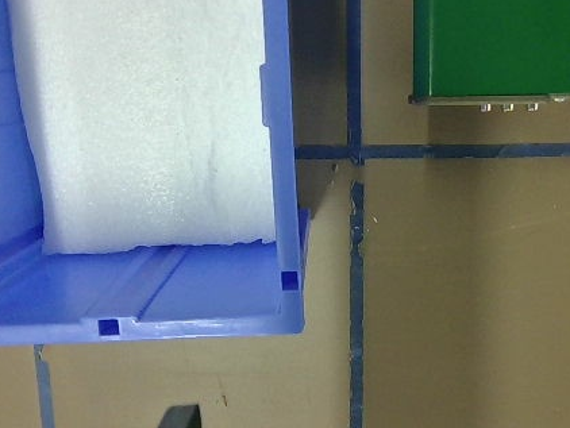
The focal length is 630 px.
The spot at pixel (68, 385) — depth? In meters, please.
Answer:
0.519 meters
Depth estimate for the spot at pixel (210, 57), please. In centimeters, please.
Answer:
40.5 centimeters
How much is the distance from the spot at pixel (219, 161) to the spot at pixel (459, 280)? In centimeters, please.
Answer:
20.1 centimeters
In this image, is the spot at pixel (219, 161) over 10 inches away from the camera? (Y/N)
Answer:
Y
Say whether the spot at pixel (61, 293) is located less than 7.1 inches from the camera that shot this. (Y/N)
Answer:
N
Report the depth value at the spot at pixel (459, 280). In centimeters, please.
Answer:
47.0 centimeters
